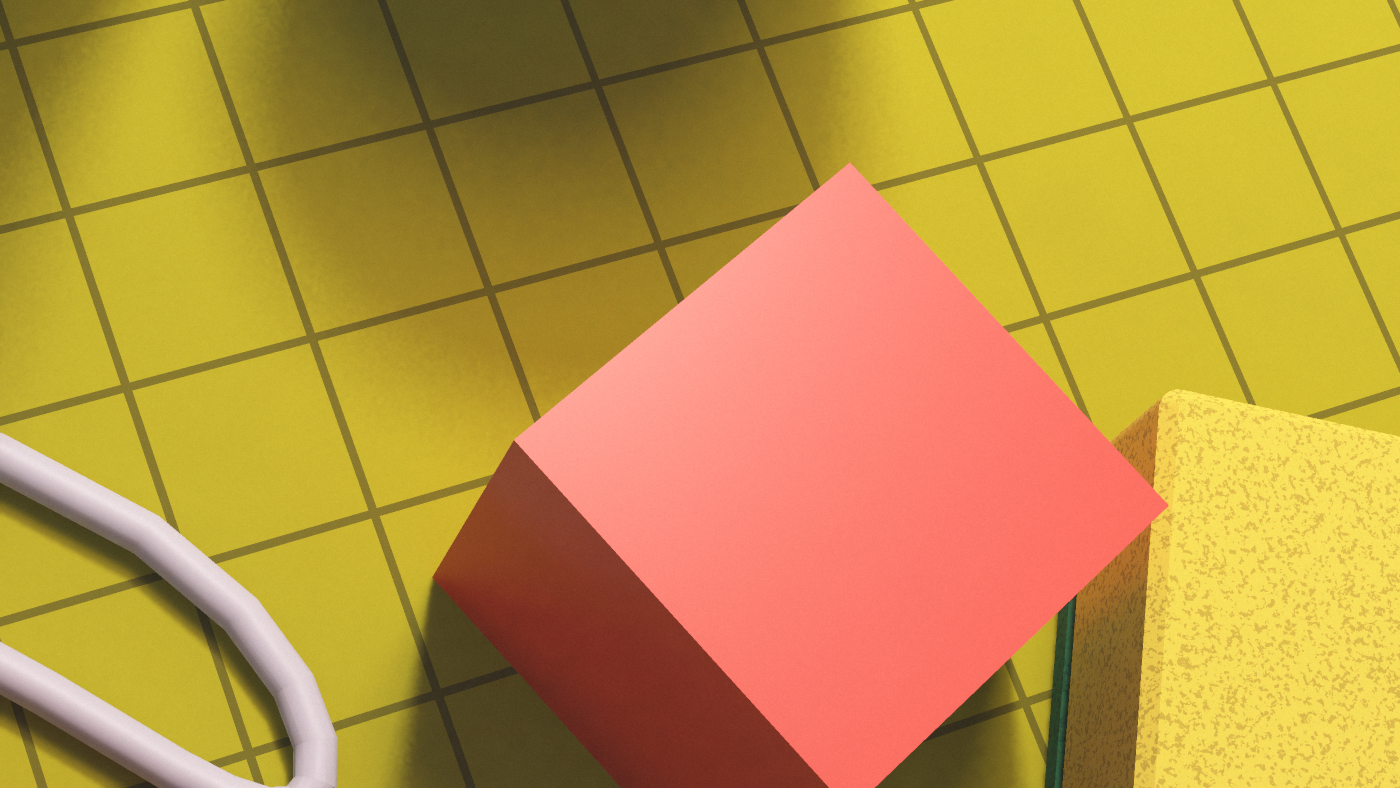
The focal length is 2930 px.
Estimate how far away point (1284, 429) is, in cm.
38.7
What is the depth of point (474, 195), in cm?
40.9
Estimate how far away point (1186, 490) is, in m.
0.380
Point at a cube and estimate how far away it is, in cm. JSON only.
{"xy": [793, 516], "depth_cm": 34.2}
